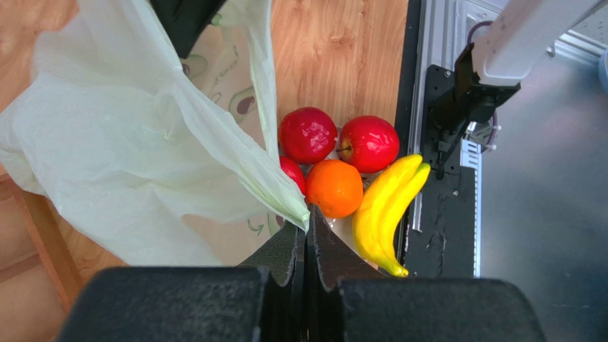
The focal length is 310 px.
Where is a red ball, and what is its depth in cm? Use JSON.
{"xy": [307, 128], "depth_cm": 37.9}
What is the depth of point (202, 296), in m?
0.032
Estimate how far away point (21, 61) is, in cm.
38.9
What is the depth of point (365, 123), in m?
0.409
